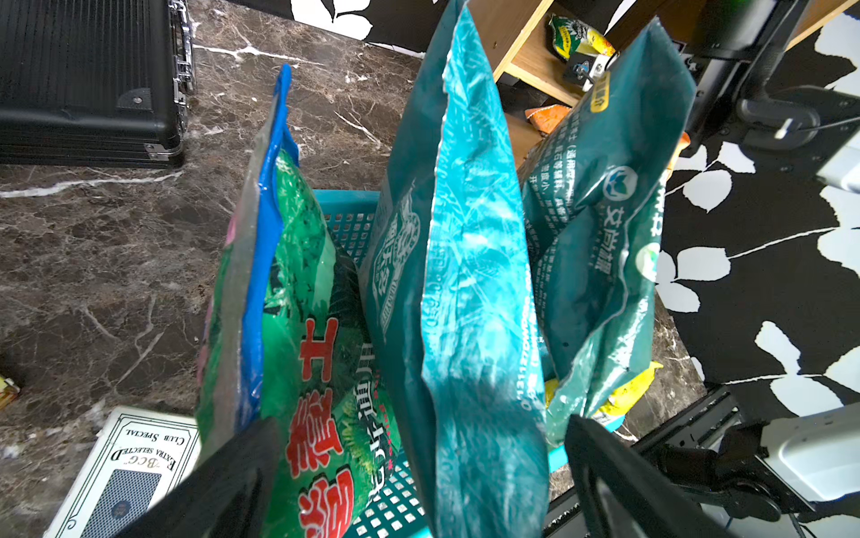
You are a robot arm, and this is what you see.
lateral delta fingertips to the card box at column 121, row 470
(1) left 20.9 cm
(2) right 20.9 cm

1

how far is the card box at column 121, row 470 off the gripper line vertically in the hand cam
(1) up 12.8 cm
(2) down 12.8 cm

2

Find the distance between the card box at column 121, row 470 and the camera.
(1) 95.4 cm
(2) 57.5 cm
(3) 20.9 cm
(4) 34.7 cm

3

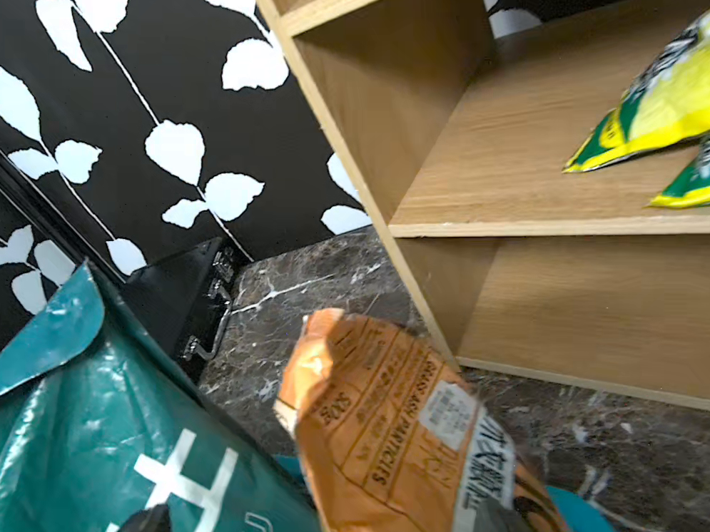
lateral delta fingertips to the orange bag at column 386, row 427
(1) right 2.5 cm
(2) left 2.5 cm

1

Find the distance between the orange bag at column 386, row 427 and the camera.
(1) 11.3 cm
(2) 18.0 cm
(3) 28.5 cm
(4) 45.3 cm

2

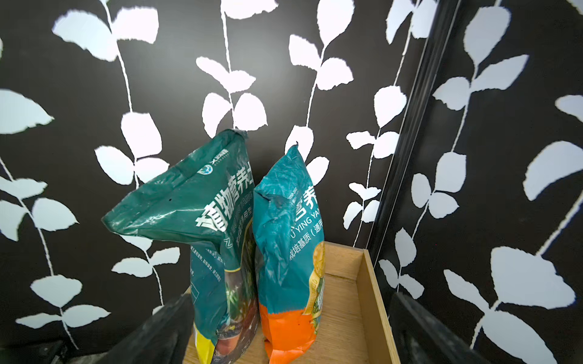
lateral delta fingertips to the teal bag at column 284, row 227

Left 0.7 cm.

Find the distance between the dark-green bag at column 202, row 202 and the camera.
(1) 11.8 cm
(2) 67.2 cm
(3) 21.1 cm
(4) 37.6 cm

3

